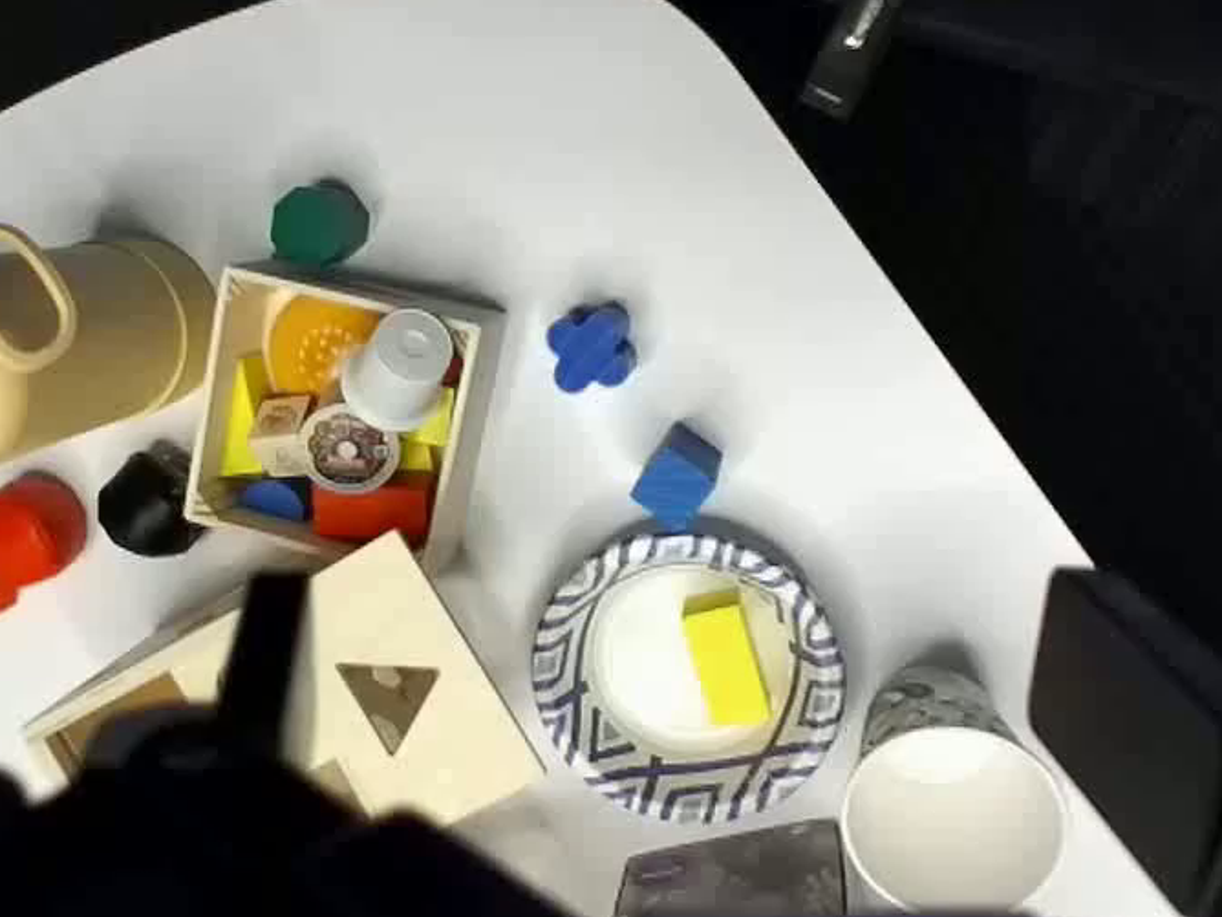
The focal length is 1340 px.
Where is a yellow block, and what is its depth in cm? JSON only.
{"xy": [728, 659], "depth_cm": 66.3}
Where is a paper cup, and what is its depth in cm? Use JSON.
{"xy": [954, 817], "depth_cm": 61.4}
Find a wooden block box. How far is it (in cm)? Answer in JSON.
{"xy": [454, 745], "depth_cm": 58.6}
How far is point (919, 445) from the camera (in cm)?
64.4
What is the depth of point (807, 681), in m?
0.664
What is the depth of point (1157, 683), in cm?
13.5
